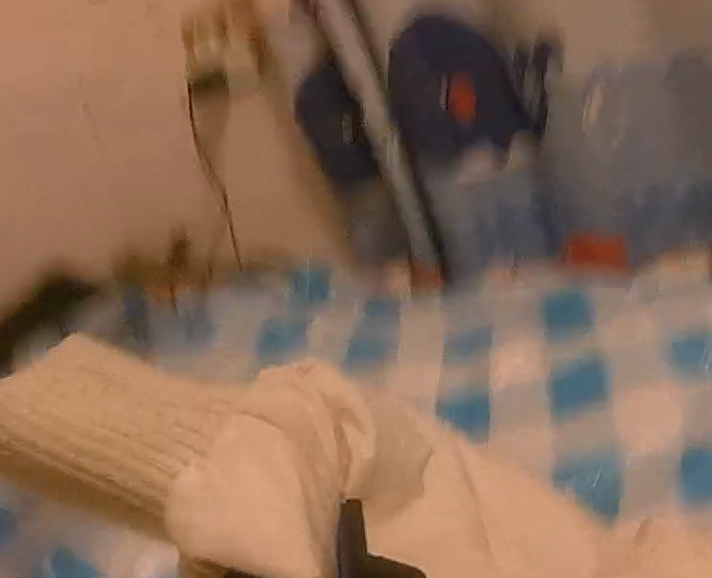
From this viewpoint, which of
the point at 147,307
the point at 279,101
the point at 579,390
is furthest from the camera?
the point at 279,101

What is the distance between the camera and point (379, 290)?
749 mm

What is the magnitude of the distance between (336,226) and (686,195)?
1.775 ft

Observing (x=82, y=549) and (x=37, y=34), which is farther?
(x=37, y=34)

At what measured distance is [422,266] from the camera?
808 millimetres

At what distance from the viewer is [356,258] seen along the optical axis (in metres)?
0.928

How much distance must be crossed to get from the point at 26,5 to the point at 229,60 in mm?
431

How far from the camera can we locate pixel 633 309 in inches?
19.72

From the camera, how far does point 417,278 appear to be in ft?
2.686

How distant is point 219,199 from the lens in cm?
101.7

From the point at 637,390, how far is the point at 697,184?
0.408m

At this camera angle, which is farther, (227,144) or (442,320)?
(227,144)

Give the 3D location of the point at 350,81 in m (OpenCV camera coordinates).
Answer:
(-0.005, -0.280, 0.754)

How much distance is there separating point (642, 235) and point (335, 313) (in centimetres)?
42.1

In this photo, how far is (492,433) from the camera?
477 mm

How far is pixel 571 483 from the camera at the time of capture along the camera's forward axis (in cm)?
39.6

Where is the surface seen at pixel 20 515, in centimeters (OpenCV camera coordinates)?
(-29.8, 19.3, 42.9)
